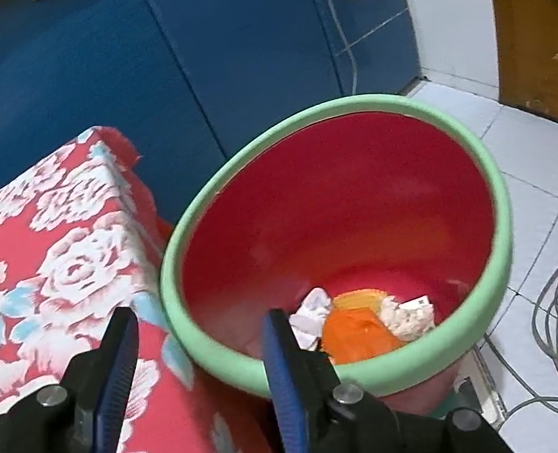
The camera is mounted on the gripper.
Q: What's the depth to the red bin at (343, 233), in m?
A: 0.427m
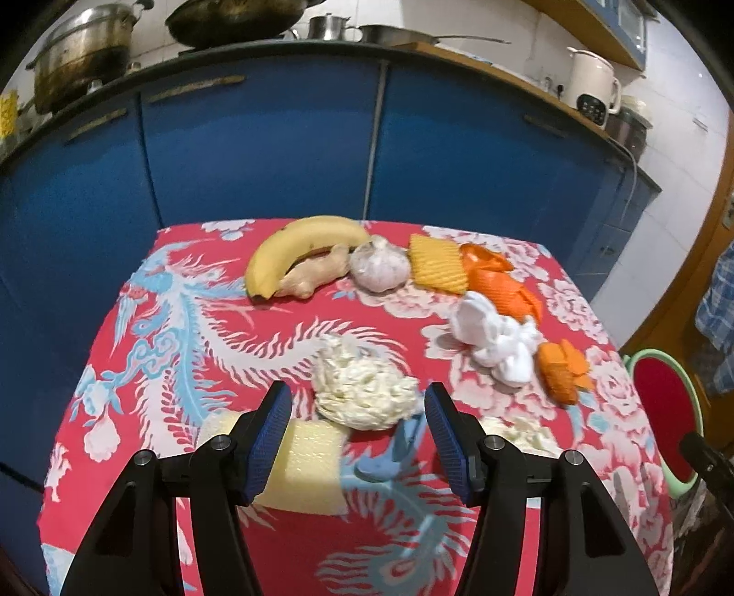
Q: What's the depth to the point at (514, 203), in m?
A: 0.555m
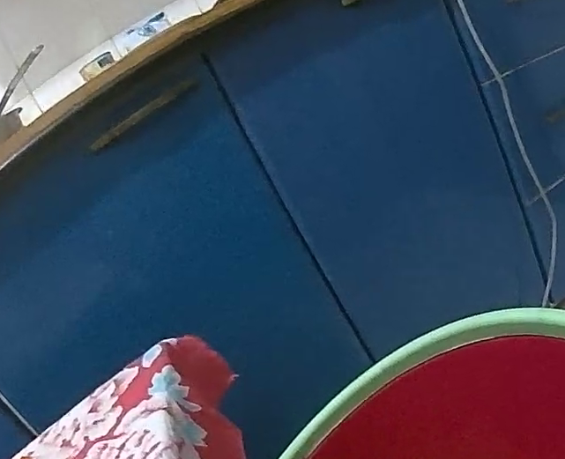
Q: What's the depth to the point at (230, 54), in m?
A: 0.694m
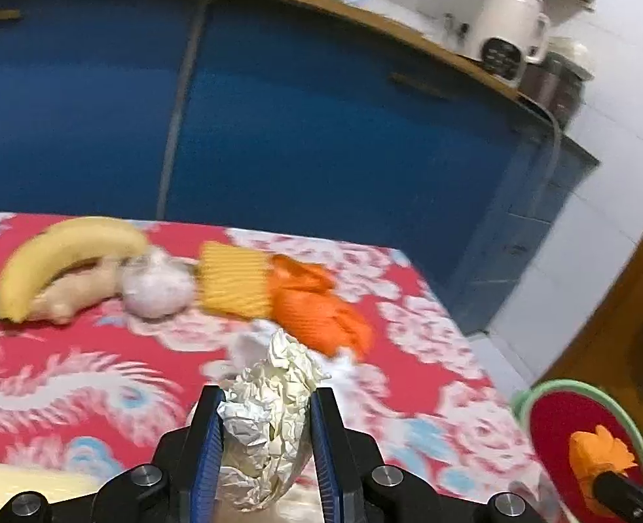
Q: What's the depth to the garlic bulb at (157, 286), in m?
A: 0.256m
